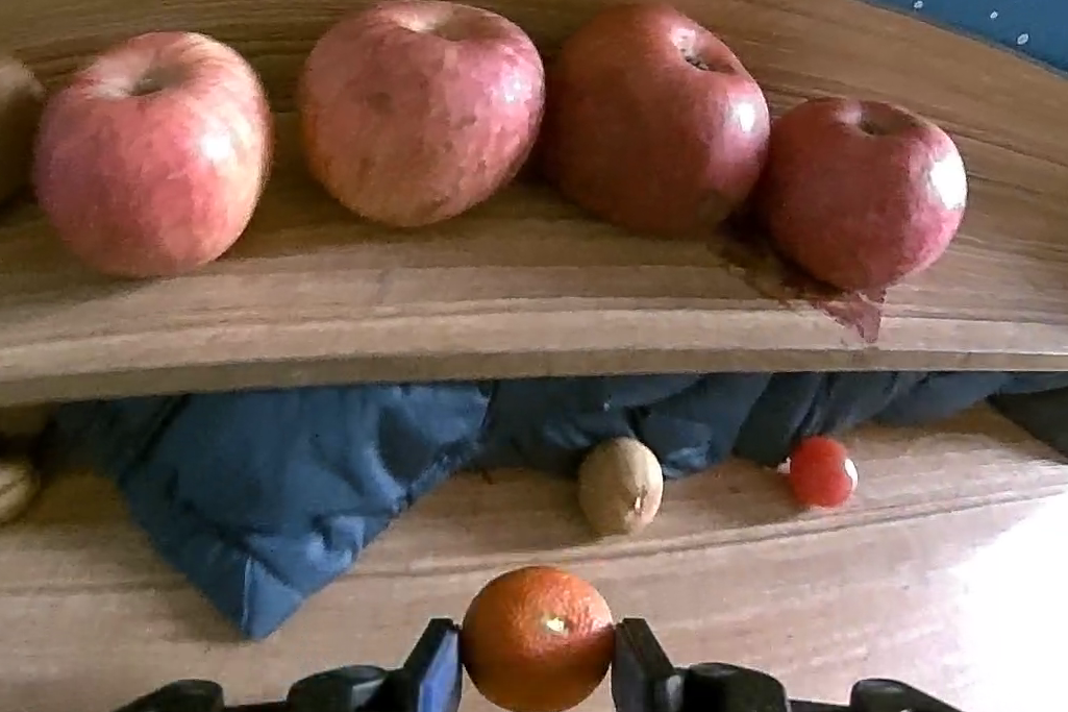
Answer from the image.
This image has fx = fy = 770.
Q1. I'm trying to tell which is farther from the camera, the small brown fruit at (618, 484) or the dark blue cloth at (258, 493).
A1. the small brown fruit

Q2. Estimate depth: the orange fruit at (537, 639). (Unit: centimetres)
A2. approximately 14.1 centimetres

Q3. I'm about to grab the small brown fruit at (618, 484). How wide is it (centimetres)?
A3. approximately 2.7 centimetres

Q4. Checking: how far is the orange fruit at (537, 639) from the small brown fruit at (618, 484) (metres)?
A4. approximately 0.100 metres

